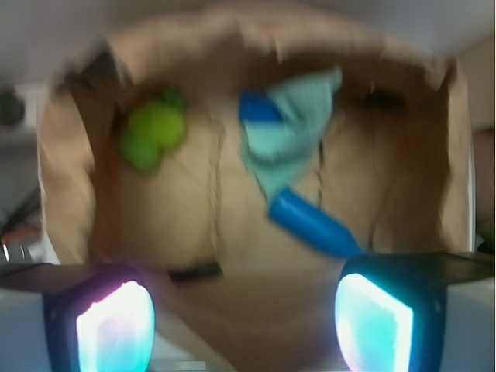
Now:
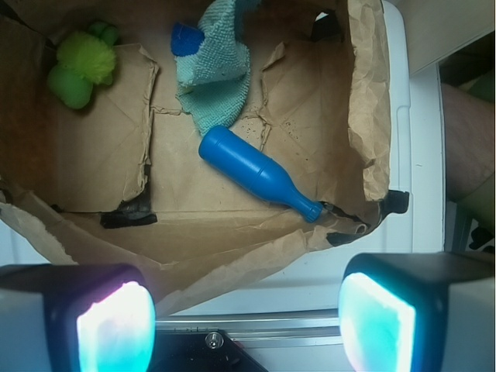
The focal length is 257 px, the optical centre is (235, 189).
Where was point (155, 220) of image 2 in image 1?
[221, 273]
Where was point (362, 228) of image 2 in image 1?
hidden
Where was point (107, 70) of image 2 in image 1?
[177, 134]
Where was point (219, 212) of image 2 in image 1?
[282, 265]
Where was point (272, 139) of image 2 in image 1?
[329, 196]
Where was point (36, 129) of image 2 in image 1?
[104, 190]
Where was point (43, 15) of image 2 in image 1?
[119, 84]
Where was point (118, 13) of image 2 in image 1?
[188, 81]
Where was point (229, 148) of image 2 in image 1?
[299, 211]
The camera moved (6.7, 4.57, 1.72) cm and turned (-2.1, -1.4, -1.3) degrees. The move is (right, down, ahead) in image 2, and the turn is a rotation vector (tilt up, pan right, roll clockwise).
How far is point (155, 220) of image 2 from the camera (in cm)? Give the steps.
In image 1: (221, 273)
Lens distortion: small
With the camera's turn undone = (221, 273) rotated by (2.1, 1.4, 1.3) degrees = (226, 262)
Disparity in x = 226 − 155 = 71 px
Pixels from centre = 226 − 235 = -9 px
Depth = (focal length × move right − pixels from centre × move ahead) / disparity = (257 × 6.7 − (-9) × 1.72) / 71 = (1721.9 − (-15.48)) / 71 = 1737.38 / 71 = 24.5 cm
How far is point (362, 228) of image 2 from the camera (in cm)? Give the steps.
In image 1: hidden, so can't triangulate
Depth ≈ 12.2 cm
